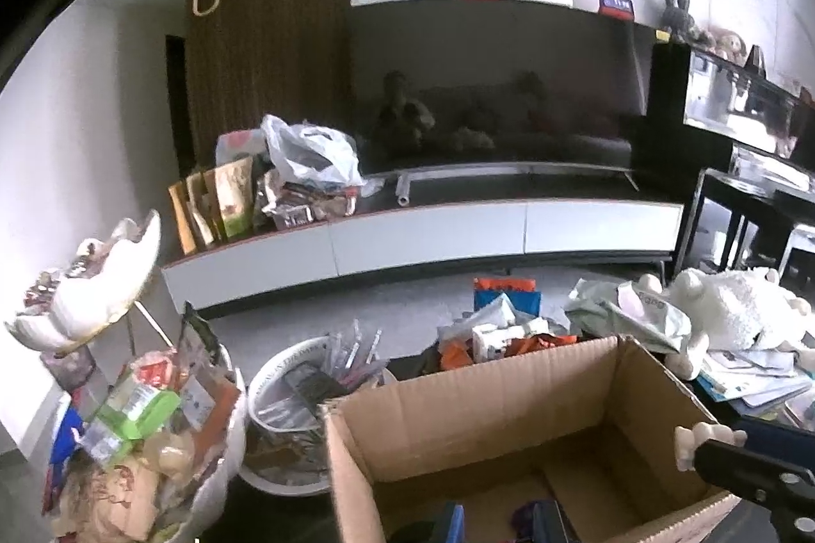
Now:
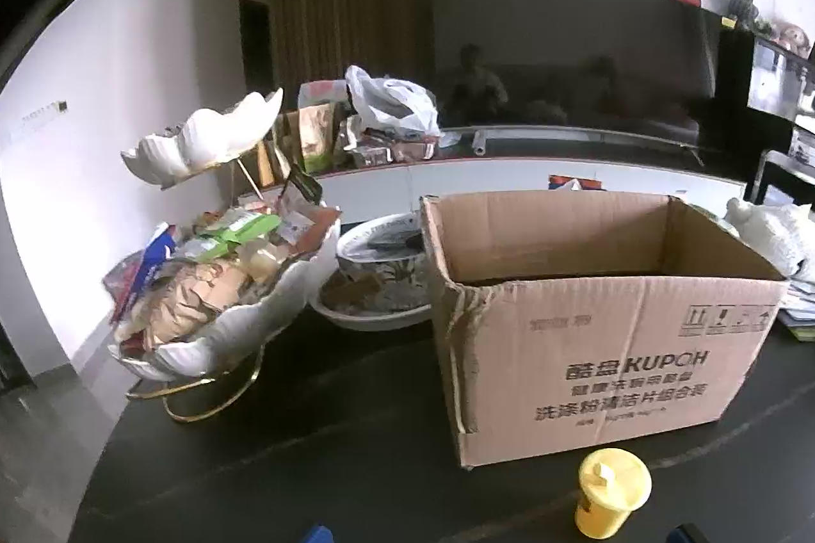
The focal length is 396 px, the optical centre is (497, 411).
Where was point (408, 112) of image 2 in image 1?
[327, 163]
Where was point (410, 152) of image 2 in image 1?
[330, 208]
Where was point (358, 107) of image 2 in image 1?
[276, 161]
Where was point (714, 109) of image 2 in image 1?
[647, 126]
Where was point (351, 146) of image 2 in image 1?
[269, 206]
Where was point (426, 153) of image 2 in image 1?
[347, 208]
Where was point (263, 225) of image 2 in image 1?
[163, 408]
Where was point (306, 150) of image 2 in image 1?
[225, 213]
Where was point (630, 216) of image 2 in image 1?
[569, 374]
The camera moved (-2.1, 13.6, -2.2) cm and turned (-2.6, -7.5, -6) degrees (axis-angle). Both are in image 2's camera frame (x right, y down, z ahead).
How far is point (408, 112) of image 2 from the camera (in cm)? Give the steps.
Match in image 1: (327, 163)
Lens distortion: too large to triangulate
Depth by eye ≈ 105.2 cm
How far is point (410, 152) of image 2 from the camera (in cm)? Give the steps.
Match in image 1: (330, 208)
Lens distortion: too large to triangulate
Depth by eye ≈ 108.0 cm
